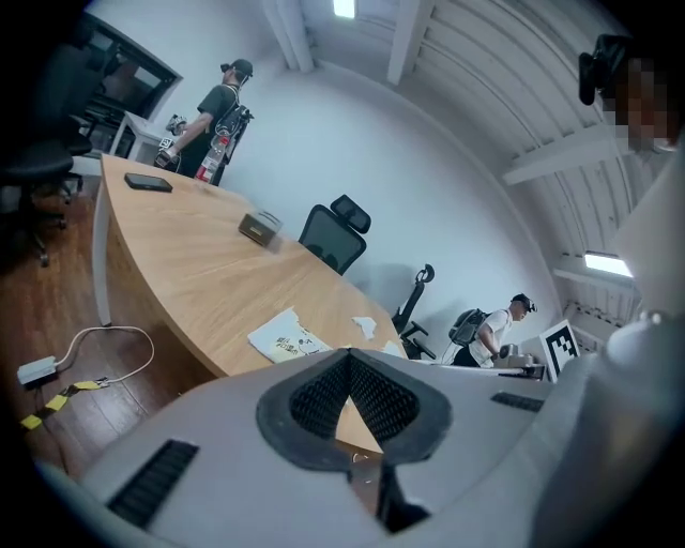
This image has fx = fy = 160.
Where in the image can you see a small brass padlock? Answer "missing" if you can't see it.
missing

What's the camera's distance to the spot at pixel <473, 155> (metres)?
Roughly 1.32 metres.

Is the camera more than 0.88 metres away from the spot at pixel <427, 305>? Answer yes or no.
Yes.

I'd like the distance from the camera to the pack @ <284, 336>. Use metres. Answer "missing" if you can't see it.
Roughly 0.24 metres.

